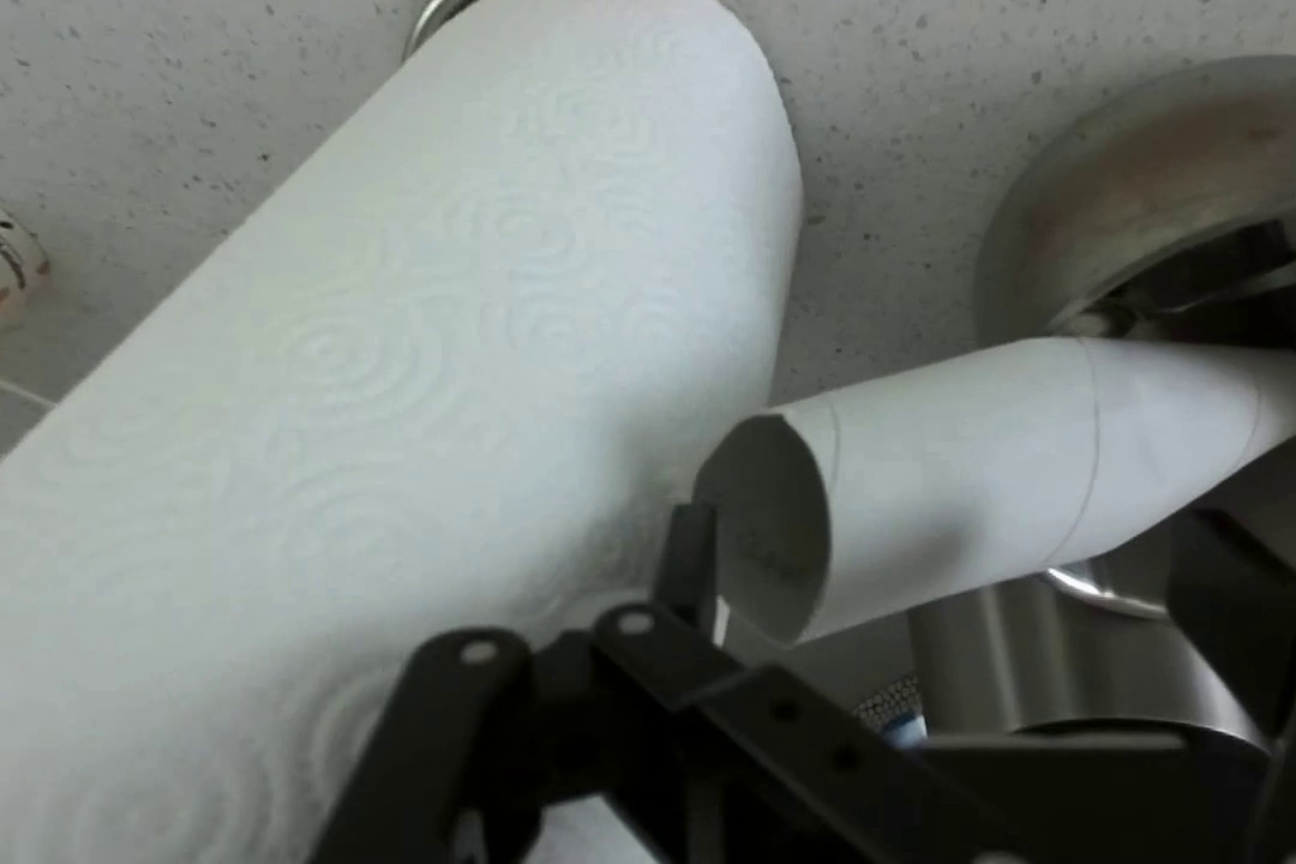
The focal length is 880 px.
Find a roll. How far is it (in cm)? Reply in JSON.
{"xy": [963, 472], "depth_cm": 17.2}
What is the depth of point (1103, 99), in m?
0.288
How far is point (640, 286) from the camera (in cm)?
18.5
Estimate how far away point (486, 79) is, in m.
0.213
